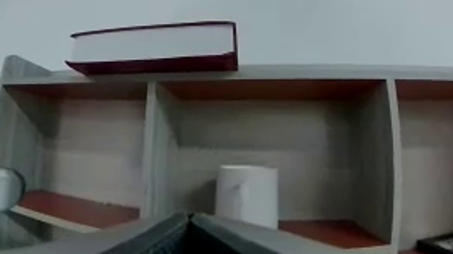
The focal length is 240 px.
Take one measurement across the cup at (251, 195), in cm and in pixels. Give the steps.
True span ~ 7.9 cm
Endpoints: (215, 193), (276, 198)
Apparent span = sqrt((276 - 215)**2 + (198 - 193)**2) = 61 px
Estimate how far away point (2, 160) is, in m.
0.378
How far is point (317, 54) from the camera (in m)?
0.414
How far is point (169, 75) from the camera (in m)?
0.318
